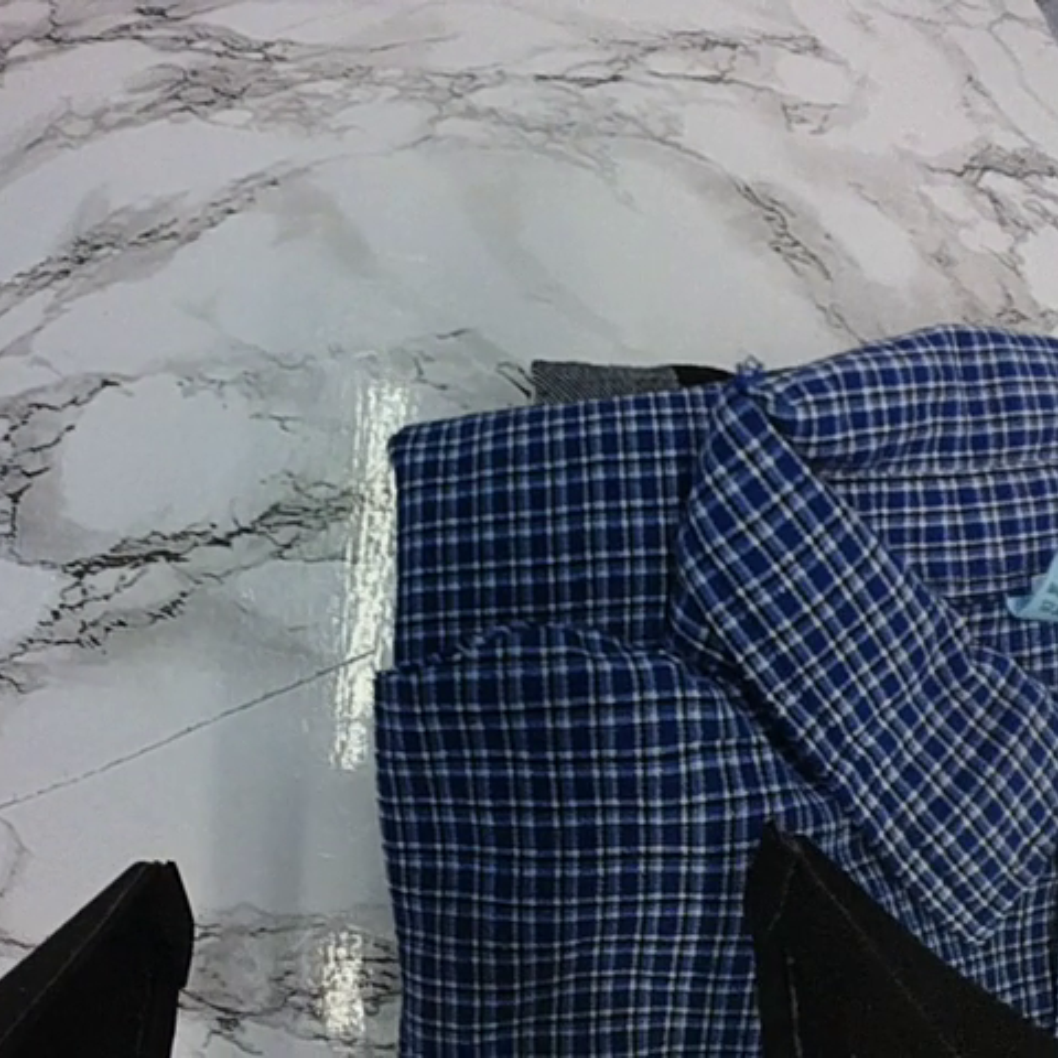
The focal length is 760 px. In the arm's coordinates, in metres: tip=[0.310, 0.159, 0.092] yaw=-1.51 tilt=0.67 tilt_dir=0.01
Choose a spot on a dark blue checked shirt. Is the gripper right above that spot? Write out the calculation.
Dark blue checked shirt: at (699, 616)
Going straight down, the gripper lands at: (444, 856)
Offset right in the image ≈ 0.047 m
Offset up in the image ≈ 0.042 m
Image right, in the arm's axes = (cos(yaw), sin(yaw)) = (cos(-1.51), sin(-1.51)) = (0.061, -0.998)
Image up, in the arm's axes = (-sin(yaw), cos(yaw)) = (0.998, 0.061)
Move = offset right * image right + offset up * image up = 0.047 * (0.061, -0.998) + 0.042 * (0.998, 0.061) = (0.045, -0.044) m
New position = tip + move = (0.310, 0.159) + (0.045, -0.044) = (0.355, 0.115) m
Length of the move = sqrt(0.045^2 + (-0.044)^2) = 0.063 m
Lined up (within 0.02 m)? 0.063 >= 0.02, so no
